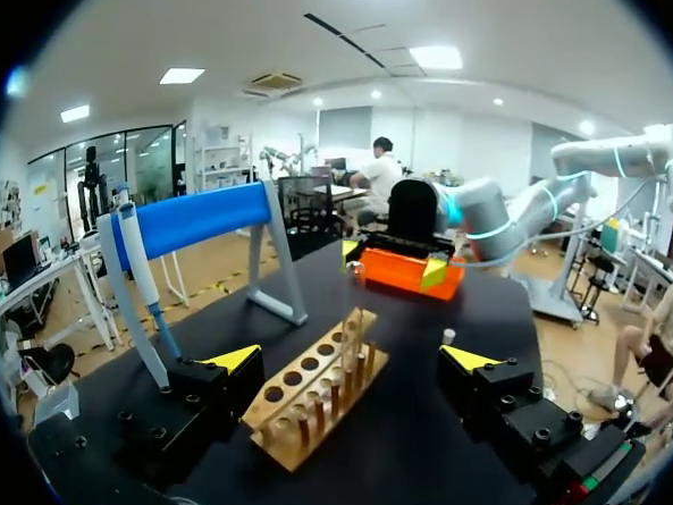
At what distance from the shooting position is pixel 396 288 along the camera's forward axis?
23.30 inches

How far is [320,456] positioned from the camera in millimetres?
211

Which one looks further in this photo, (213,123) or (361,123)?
(361,123)

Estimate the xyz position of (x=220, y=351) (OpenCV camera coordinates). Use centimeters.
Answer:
(-21.0, 17.4, 37.1)

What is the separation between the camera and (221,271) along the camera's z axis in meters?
2.319

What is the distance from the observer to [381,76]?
3.168 metres

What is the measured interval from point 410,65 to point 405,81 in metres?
0.460

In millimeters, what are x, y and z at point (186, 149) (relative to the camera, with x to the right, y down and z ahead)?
(-2982, -2059, 3789)

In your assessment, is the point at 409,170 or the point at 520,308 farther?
the point at 409,170

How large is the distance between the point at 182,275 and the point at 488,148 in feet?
18.257

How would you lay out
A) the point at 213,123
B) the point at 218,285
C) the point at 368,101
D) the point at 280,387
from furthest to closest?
1. the point at 368,101
2. the point at 213,123
3. the point at 218,285
4. the point at 280,387

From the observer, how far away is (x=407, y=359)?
1.215 feet

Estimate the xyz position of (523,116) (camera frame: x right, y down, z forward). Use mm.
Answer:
(3608, -2752, 3084)

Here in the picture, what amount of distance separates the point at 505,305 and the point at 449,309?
0.579 feet

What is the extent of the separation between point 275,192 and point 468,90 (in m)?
4.161

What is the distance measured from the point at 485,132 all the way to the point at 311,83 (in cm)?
355.7

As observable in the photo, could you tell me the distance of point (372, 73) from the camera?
3.072 metres

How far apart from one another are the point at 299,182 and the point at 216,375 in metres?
1.842

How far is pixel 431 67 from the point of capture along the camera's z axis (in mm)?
2498

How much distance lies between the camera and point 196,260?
2.576m

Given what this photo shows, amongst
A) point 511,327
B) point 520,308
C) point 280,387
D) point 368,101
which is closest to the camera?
point 280,387

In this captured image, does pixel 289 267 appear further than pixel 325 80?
No

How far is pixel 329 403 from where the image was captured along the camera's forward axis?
274 mm
